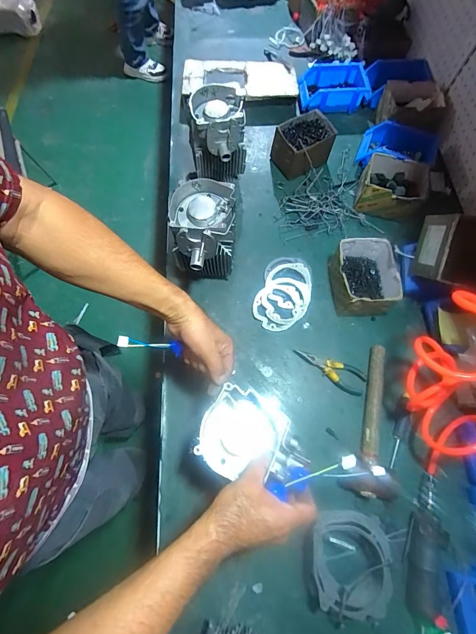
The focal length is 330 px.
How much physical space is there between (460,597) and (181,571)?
492 millimetres

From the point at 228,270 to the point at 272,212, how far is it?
0.747 feet

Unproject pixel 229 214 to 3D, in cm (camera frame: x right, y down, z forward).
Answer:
(-1.5, -19.3, 60.4)

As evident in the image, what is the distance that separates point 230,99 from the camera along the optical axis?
0.706m

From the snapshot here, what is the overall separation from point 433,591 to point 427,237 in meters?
0.625

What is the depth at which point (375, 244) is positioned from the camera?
70.9 cm

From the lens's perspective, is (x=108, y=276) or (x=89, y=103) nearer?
(x=108, y=276)

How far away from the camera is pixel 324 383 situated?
696 mm

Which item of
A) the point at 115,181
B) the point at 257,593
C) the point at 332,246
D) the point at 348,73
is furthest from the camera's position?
the point at 115,181

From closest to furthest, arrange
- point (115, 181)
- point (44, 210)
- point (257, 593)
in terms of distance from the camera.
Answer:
point (44, 210) → point (257, 593) → point (115, 181)

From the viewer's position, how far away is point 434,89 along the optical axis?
87.5 cm

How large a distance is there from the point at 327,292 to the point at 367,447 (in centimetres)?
33.1

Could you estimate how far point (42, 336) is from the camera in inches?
13.66

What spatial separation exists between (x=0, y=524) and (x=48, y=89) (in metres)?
2.540

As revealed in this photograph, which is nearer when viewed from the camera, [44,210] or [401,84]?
[44,210]

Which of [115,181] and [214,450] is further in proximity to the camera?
[115,181]

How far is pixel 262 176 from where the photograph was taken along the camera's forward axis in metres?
0.871

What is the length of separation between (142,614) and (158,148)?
202.9 cm

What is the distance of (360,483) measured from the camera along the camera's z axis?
61.4 centimetres

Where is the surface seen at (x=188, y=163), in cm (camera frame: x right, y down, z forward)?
(-13.5, -42.7, 89.0)

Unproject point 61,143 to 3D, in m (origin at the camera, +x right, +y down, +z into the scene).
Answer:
(-1.054, -1.047, 1.920)

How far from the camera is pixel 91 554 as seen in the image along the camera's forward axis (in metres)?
1.059

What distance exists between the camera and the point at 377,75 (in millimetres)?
989
